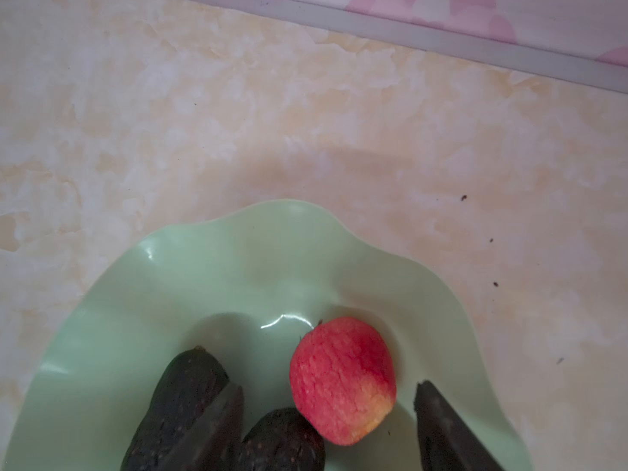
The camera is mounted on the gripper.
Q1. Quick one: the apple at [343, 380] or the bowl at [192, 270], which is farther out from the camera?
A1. the bowl

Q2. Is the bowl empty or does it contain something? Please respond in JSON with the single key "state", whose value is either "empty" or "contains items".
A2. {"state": "contains items"}

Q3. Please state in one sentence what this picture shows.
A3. The picture shows a pale green, wavy-edged bowl holding a red, apple-like fruit and dark, rough-skinned items, with the dark tips of a gripper reaching over it.

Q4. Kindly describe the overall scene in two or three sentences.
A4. A pale green bowl with a wavy rim rests on a cream and peach mottled surface, and it contains a round red fruit with a yellowish patch alongside dark, bumpy, elongated items. Two dark gripper tips extend into view from the bottom of the image. A few small dark specks lie on the surface to the right, and a pink-patterned strip runs along the top edge.

